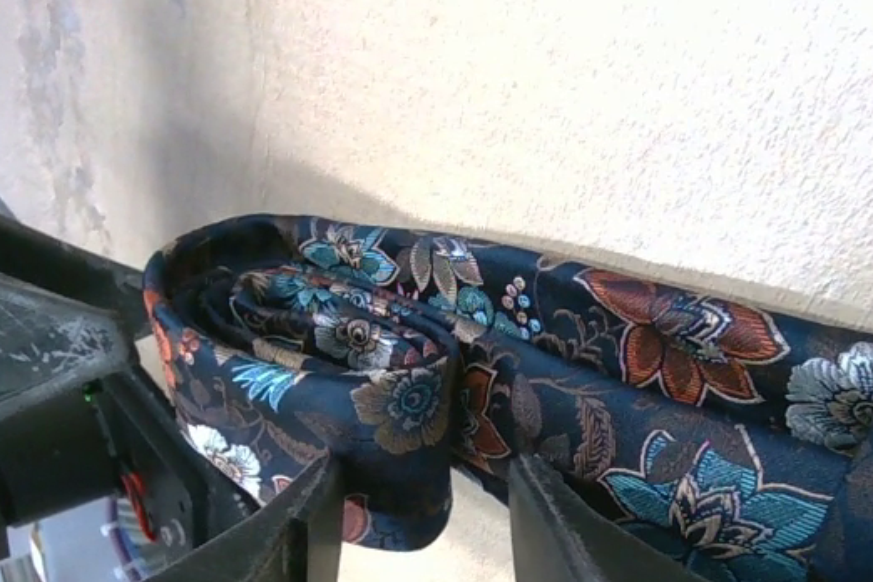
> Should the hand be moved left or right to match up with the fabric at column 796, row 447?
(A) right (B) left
A
